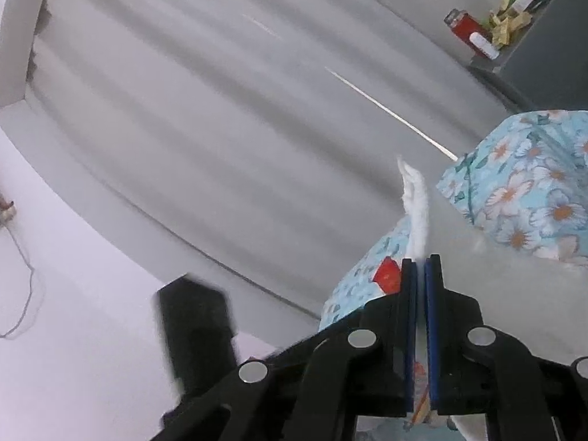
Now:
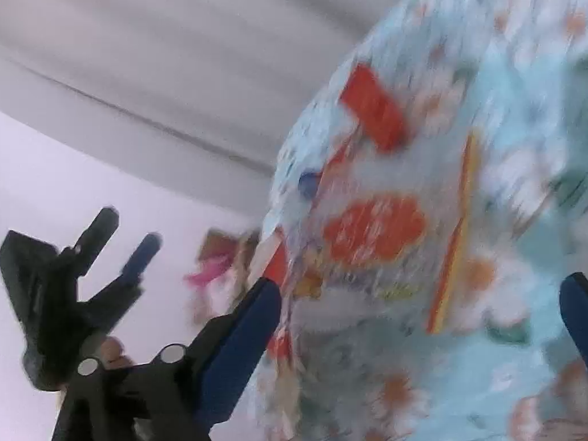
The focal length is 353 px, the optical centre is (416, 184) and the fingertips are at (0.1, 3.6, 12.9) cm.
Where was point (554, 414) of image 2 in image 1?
out of view
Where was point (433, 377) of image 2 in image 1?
out of view
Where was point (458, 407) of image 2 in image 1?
out of view
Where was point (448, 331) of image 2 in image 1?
[429, 426]
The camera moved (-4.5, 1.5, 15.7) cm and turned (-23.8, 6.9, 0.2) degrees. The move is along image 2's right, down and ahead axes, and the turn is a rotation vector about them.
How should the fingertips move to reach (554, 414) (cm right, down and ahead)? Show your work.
Same point in image 1: out of view, so can't triangulate
Depth by eye ≈ 12.6 cm
Right of the camera ≈ 6.3 cm
Down from the camera ≈ 10.4 cm
Offset = (right, down, depth) − fingertips = (6.3, 10.4, 12.6) − (0.1, 3.6, 12.9) = (6.2, 6.8, -0.3) cm
Would closing now pinch that exact spot? no
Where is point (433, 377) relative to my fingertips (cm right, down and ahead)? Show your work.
Same point in image 1: out of view, so can't triangulate
Depth by eye ≈ 18.5 cm
Right of the camera ≈ 1.0 cm
Down from the camera ≈ 11.4 cm
Offset = (right, down, depth) − fingertips = (1.0, 11.4, 18.5) − (0.1, 3.6, 12.9) = (0.9, 7.8, 5.6) cm
Would closing now pinch that exact spot? no
